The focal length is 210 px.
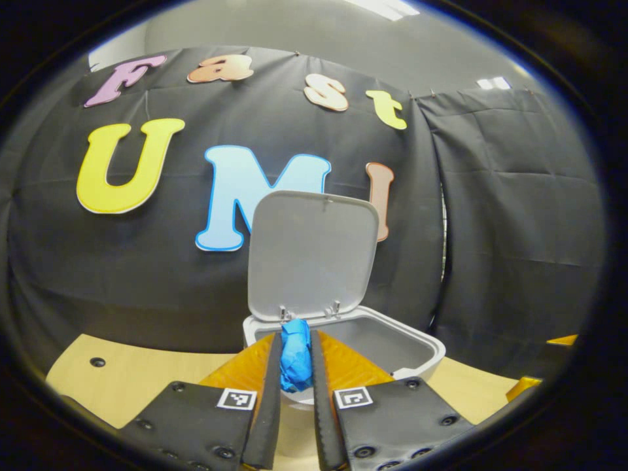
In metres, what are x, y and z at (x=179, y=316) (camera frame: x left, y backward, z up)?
(0.375, -0.461, -0.260)

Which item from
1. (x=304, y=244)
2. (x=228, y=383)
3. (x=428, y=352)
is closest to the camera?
(x=228, y=383)

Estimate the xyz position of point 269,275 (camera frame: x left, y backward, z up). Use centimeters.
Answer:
(6.5, -29.4, -6.5)

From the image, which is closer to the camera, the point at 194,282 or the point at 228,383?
the point at 228,383

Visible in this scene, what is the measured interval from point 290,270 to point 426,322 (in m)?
0.851

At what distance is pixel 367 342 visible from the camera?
31.9 centimetres

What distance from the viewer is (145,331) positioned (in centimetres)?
40.2

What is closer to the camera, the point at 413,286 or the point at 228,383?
the point at 228,383

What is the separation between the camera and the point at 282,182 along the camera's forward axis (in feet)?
2.020

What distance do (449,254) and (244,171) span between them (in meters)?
0.902

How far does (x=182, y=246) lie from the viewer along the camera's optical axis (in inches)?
18.62

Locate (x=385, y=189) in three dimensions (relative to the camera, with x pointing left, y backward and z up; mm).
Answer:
(-299, -815, 216)

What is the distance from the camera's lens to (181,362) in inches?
15.14

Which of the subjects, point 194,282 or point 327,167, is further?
point 327,167

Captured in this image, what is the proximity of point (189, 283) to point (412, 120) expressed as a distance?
1360 mm

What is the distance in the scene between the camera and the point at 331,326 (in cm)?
32.6

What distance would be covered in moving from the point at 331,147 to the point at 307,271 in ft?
1.966

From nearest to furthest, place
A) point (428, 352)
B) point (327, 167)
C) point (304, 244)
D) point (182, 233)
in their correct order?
point (428, 352)
point (304, 244)
point (182, 233)
point (327, 167)

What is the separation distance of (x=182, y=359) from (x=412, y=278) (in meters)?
0.895

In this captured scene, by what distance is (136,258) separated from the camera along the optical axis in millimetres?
403

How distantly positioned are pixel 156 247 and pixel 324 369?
0.547 metres

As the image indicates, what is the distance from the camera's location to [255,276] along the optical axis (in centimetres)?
28.5

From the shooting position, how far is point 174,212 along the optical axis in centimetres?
45.9
